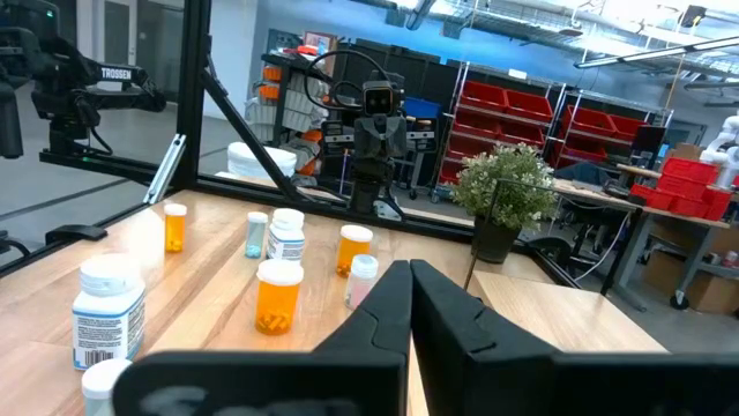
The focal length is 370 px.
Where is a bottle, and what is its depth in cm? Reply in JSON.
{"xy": [109, 301], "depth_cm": 28.1}
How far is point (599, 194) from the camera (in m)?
2.543
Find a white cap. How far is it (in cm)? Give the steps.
Pixel: (278, 272)
Edge pixels: (256, 272), (303, 272)
Size in pixels = 303 - 256 = 47 px
True size ≈ 4.6 cm
Distance = focal length * true size / size in pixels = 370 * 4.6 / 47 = 36.2 cm
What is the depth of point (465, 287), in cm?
56.7
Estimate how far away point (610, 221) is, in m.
2.982
